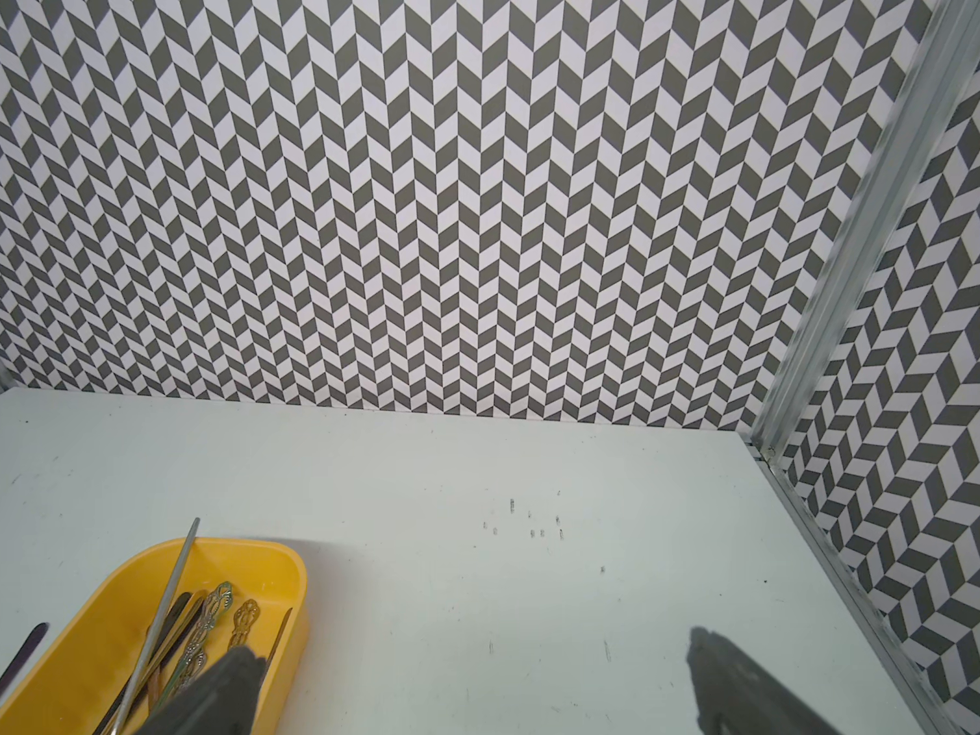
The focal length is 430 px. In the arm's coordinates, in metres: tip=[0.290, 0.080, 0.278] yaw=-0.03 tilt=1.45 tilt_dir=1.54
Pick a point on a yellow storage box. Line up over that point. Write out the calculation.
Yellow storage box: at (291, 573)
Spot straight below the gripper: below the picture
Gap right in the picture ≈ -0.133 m
Gap up in the picture ≈ 0.188 m
Picture right, in the arm's axes = (cos(yaw), sin(yaw)) = (cos(-0.03), sin(-0.03)) = (1.000, -0.030)
Picture up, in the arm's axes = (-sin(yaw), cos(yaw)) = (0.030, 1.000)
Move = gap right * picture right + gap up * picture up = -0.133 * (1.000, -0.030) + 0.188 * (0.030, 1.000) = (-0.127, 0.192) m
New position = tip + move = (0.290, 0.080) + (-0.127, 0.192) = (0.163, 0.272) m
Distance to move = sqrt((-0.127)^2 + 0.192^2) = 0.230 m
Already lined up (within 0.02 m)? 0.230 >= 0.02, so no
